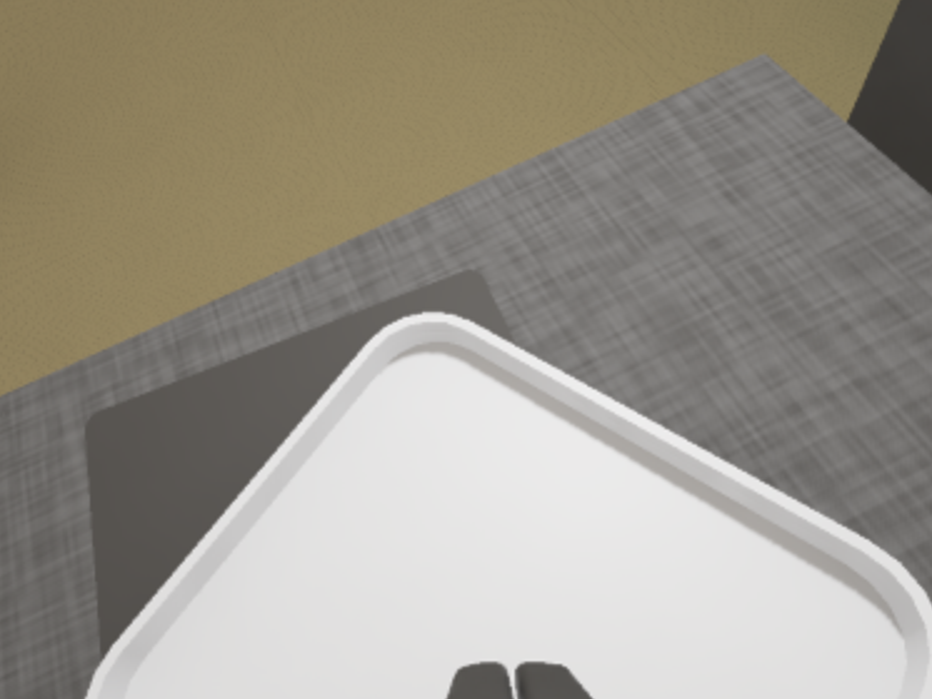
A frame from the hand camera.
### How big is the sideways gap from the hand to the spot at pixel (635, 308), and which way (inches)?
Right: 4.9 inches.

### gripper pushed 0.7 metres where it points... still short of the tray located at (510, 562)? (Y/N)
N.

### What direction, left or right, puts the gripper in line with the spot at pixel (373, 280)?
Left.

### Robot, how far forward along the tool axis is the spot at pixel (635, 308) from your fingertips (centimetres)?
35.1 centimetres.

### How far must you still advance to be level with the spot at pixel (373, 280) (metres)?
0.400 metres.

